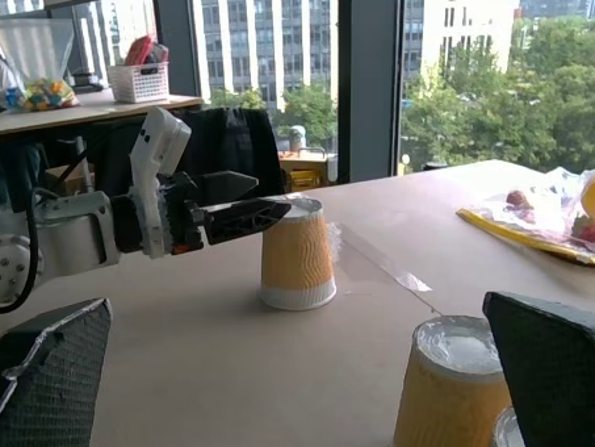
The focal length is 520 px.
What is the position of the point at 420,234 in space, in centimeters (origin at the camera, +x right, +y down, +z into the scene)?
(14.1, 1.4, 61.6)

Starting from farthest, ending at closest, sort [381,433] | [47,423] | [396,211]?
1. [396,211]
2. [381,433]
3. [47,423]

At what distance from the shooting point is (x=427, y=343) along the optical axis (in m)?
0.270

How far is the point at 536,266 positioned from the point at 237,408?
0.351 meters

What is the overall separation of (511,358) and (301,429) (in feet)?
0.830

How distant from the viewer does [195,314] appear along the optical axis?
45.5cm

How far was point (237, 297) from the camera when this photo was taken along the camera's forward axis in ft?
1.581

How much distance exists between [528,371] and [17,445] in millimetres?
79

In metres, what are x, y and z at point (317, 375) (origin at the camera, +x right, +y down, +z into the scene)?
(0.014, 0.110, 0.373)

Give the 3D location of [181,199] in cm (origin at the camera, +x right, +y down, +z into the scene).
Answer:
(-9.1, -1.9, 40.3)

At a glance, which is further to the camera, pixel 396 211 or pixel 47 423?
pixel 396 211

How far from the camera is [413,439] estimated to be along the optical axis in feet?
0.898

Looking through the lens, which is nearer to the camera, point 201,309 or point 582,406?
point 582,406

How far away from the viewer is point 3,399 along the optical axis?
59 millimetres

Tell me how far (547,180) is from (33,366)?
0.684 m

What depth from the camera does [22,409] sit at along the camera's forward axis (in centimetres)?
6.2

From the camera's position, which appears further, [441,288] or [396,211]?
[396,211]

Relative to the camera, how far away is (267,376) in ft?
1.225

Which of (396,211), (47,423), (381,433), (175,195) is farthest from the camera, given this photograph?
(396,211)

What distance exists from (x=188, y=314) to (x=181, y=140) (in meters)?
0.156

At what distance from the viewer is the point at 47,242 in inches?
14.22

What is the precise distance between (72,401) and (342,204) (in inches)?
25.93

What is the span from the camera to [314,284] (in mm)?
460
